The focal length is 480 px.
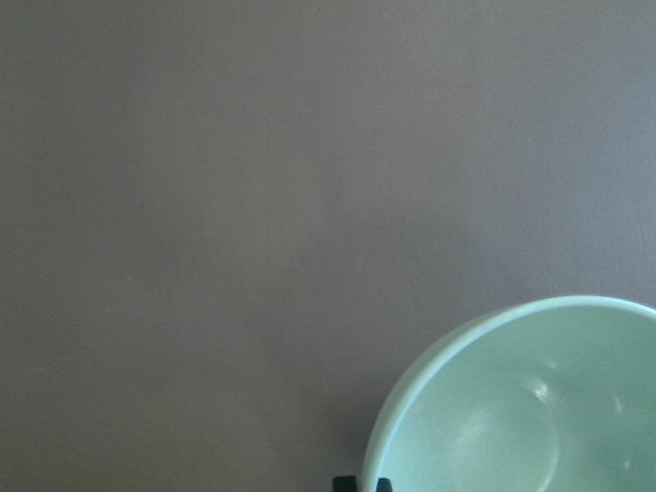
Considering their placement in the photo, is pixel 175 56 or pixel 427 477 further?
pixel 175 56

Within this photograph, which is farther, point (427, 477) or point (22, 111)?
point (22, 111)

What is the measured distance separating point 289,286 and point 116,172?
9.3 cm

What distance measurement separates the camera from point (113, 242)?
0.211 m

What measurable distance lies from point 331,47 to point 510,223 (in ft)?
0.394

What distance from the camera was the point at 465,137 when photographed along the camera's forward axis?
23.0 cm

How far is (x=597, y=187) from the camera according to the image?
23.4 cm

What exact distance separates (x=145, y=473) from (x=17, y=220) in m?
0.123

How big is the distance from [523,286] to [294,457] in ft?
0.433

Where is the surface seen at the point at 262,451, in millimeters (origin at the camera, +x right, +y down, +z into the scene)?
(-29, 89, 210)

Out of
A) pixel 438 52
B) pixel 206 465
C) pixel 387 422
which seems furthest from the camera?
pixel 438 52

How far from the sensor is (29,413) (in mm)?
202

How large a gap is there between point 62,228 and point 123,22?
0.098m

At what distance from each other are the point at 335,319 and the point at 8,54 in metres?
0.189

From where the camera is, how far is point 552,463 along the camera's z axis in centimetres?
19.9

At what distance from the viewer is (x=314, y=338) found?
0.709 feet

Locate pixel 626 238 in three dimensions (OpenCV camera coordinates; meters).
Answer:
(0.146, -0.005, 0.233)

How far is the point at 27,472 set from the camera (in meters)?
0.201

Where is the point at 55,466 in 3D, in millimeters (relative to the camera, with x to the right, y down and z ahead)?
(-116, 93, 202)

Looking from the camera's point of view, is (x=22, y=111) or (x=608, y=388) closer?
(x=608, y=388)

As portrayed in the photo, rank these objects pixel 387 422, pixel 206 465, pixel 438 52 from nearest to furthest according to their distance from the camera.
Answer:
pixel 387 422 < pixel 206 465 < pixel 438 52

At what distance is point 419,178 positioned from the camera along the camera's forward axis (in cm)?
22.6

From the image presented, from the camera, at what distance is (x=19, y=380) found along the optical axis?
203 mm
